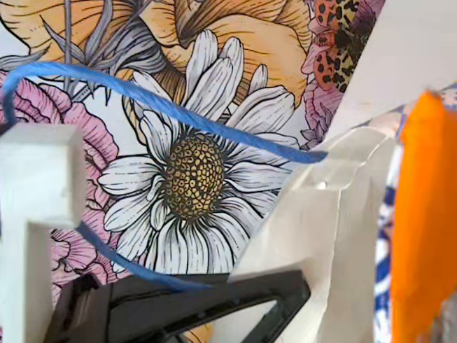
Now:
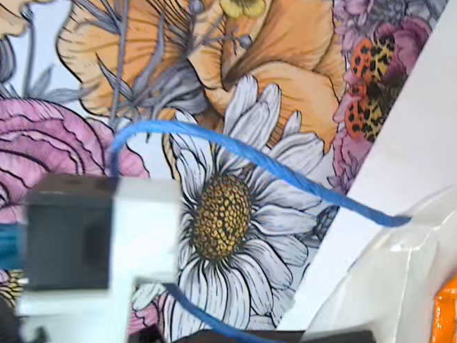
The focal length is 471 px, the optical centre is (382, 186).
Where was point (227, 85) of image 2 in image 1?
[184, 41]
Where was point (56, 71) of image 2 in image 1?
[1, 37]
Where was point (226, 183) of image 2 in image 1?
[195, 143]
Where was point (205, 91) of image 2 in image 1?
[162, 49]
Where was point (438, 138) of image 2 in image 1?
[406, 82]
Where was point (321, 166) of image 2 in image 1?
[293, 120]
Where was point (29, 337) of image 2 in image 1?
out of view
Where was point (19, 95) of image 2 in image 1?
out of view
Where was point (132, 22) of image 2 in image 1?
out of view
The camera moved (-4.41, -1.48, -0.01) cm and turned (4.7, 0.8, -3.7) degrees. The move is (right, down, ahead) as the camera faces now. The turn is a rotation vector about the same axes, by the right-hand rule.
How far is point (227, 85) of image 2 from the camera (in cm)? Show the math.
Match in image 1: (184, 41)
Lens distortion: small, but non-square pixels can throw off triangulation
Depth by eye ≈ 55.1 cm
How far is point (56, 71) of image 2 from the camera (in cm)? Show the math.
Match in image 1: (1, 37)
Lens distortion: small, but non-square pixels can throw off triangulation
Depth by eye ≈ 43.6 cm
